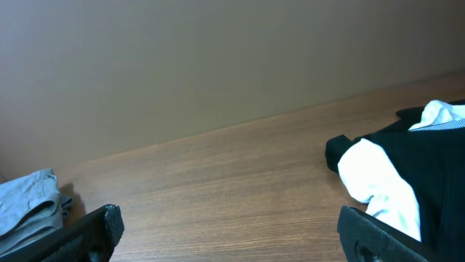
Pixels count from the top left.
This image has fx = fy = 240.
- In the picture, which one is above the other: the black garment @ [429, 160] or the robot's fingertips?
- The black garment @ [429, 160] appears above the robot's fingertips in the picture.
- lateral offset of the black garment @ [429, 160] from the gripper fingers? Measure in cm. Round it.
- My estimate is 26cm to the right.
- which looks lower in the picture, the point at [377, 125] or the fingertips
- The fingertips are lower in the picture.
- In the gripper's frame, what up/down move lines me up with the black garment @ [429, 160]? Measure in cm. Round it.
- Move the gripper 9cm down.
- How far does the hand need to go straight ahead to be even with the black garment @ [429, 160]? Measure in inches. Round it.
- Around 8in forward.
